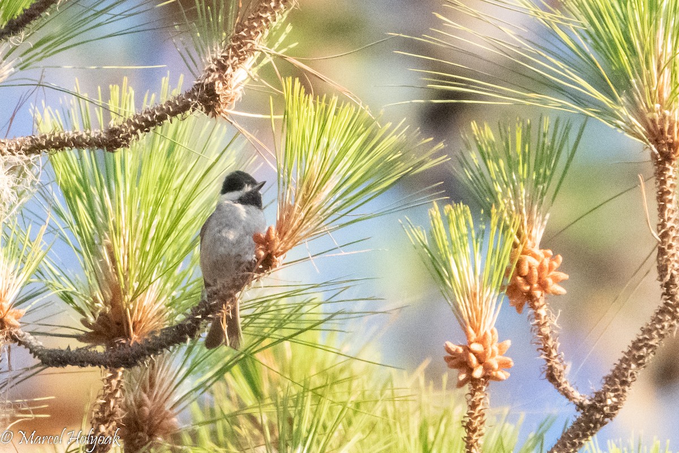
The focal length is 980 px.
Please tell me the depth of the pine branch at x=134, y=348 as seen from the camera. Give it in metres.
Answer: The pine branch at x=134, y=348 is at a depth of 0.555 metres.
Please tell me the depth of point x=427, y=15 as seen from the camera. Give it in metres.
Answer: Point x=427, y=15 is at a depth of 0.765 metres.
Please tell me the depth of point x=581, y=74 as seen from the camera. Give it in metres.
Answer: Point x=581, y=74 is at a depth of 0.549 metres.
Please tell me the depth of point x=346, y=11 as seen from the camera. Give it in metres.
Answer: Point x=346, y=11 is at a depth of 0.764 metres.
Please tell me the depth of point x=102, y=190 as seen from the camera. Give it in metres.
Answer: Point x=102, y=190 is at a depth of 0.601 metres.
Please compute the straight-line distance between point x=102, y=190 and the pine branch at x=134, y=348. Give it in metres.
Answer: Straight-line distance, point x=102, y=190 to the pine branch at x=134, y=348: 0.106 metres.
